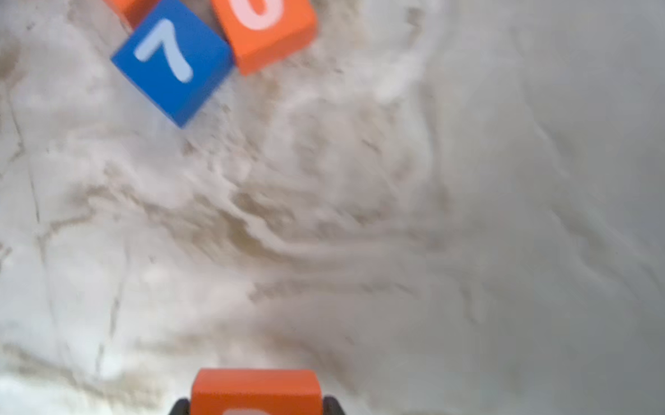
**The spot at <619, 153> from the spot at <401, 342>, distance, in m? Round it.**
Looks like 0.10 m.

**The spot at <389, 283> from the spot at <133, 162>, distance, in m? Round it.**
Looks like 0.10 m.

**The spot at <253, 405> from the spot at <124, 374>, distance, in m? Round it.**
Looks like 0.07 m.

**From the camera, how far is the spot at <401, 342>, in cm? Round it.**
Roughly 14 cm.

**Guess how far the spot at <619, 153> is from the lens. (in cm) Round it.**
About 16 cm.

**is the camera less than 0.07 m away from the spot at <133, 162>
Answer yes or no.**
No.

